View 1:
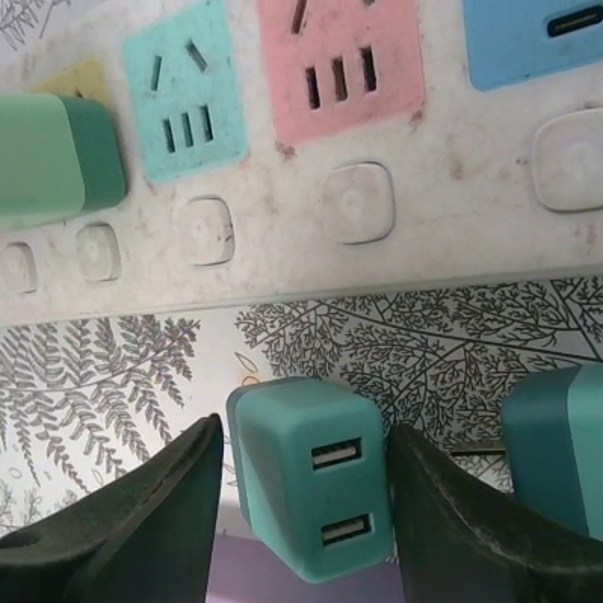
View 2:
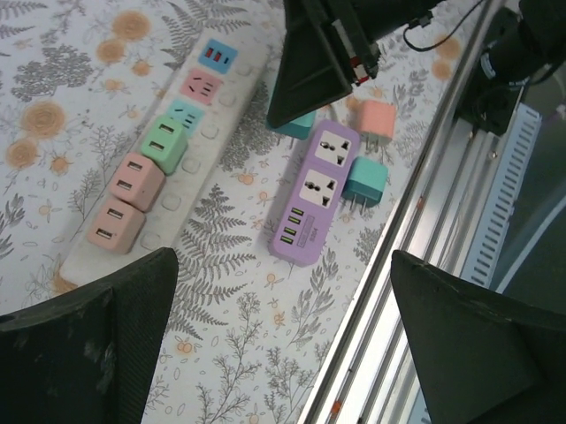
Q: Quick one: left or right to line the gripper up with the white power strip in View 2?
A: left
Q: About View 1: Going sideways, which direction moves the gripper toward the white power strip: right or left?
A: right
